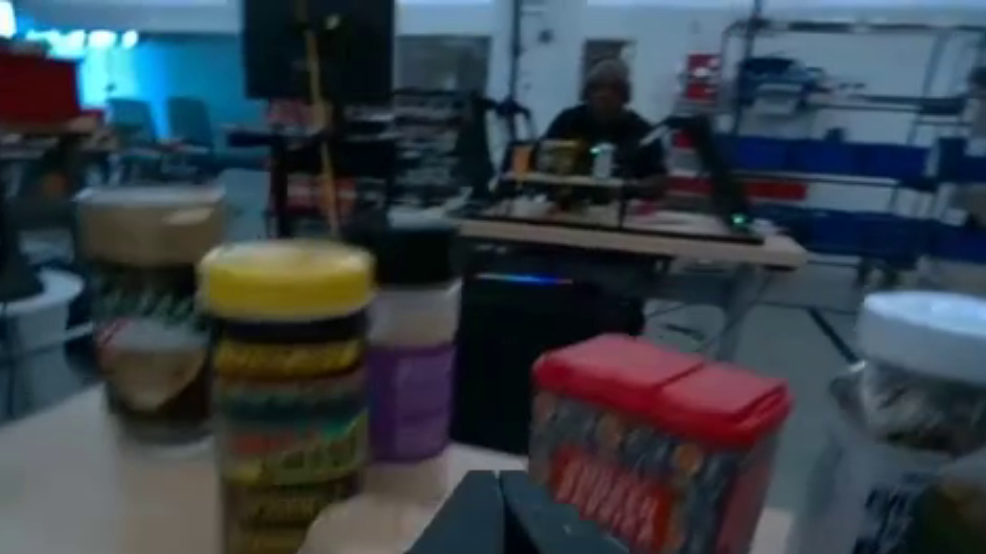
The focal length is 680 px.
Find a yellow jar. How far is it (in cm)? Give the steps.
Position in the image: (286, 389)
Edges: (215, 420), (368, 420)
Apparent size = 368 - 215 = 153 px
True size ~ 4.4 cm
Depth = focal length * true size / apparent size = 680 * 4.4 / 153 = 19.6 cm
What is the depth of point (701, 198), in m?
2.601
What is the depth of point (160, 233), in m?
0.263
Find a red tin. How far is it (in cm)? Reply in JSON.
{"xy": [657, 481], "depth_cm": 18.0}
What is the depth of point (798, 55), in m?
4.342
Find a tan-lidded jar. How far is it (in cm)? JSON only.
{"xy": [152, 315], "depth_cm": 27.3}
